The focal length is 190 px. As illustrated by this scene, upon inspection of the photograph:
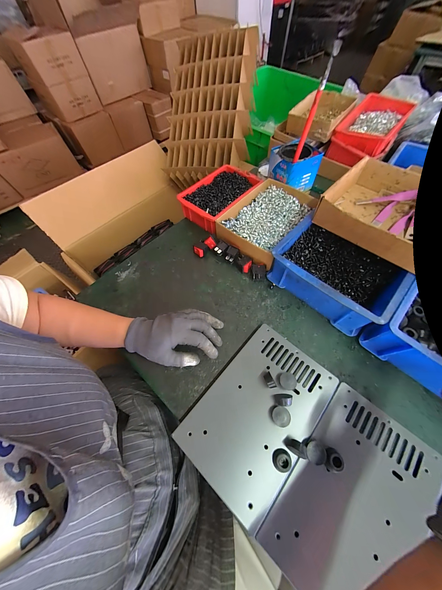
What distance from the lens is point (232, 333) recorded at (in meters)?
0.362

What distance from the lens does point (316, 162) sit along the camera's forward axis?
47.2 centimetres

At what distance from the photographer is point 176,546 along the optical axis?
0.983 feet

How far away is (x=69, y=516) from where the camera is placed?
131 mm

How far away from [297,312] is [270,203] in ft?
0.952

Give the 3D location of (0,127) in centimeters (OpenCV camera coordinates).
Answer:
(-182.0, -137.8, 156.7)

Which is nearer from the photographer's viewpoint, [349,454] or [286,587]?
[349,454]

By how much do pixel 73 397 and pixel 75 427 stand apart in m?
0.031

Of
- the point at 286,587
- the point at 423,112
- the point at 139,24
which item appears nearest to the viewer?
the point at 286,587

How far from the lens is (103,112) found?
167.0cm

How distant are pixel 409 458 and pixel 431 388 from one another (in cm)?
11.7

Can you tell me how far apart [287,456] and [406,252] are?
1.146ft

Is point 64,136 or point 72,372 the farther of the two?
point 64,136

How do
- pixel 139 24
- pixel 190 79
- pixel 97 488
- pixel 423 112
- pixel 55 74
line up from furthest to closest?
pixel 139 24 > pixel 55 74 > pixel 190 79 > pixel 423 112 > pixel 97 488

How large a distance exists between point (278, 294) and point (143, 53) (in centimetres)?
261.4

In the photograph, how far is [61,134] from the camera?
1721 mm

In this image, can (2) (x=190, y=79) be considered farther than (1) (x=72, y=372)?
Yes

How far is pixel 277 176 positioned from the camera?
1.626 feet

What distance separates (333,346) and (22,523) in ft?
1.330

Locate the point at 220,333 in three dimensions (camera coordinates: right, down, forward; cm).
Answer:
(0.0, 7.3, 36.3)

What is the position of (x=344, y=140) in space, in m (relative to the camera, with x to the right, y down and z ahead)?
(0.335, -0.419, 0.516)

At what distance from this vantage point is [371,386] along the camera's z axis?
31.2 centimetres

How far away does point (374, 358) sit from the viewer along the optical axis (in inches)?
12.97
